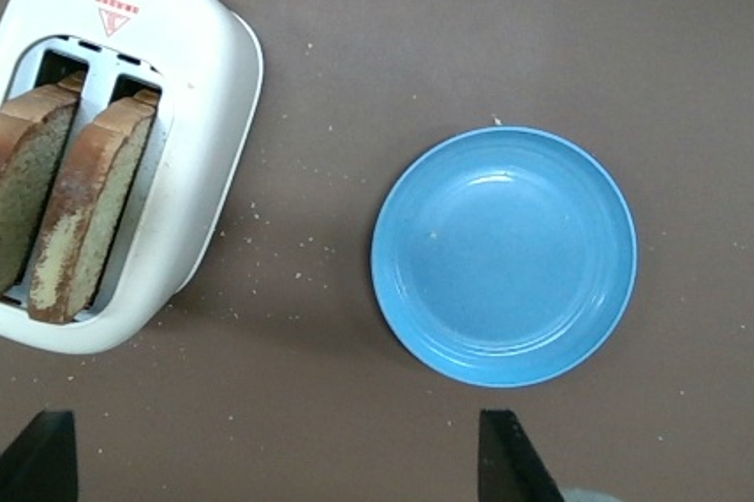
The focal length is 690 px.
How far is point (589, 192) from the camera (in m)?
0.513
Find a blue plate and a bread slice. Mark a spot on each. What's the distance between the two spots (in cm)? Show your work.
Blue plate: at (502, 242), depth ≈ 52.4 cm
Bread slice: at (99, 168), depth ≈ 29.4 cm
Difference in the image plane ≈ 24.1 cm
Depth difference = 52.4 - 29.4 = 23.0 cm
Distance = √(difference in the image plane² + depth difference²) = √(24.1² + 23.0²) = 33.3 cm
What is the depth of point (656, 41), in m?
0.521
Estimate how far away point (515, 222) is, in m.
0.523
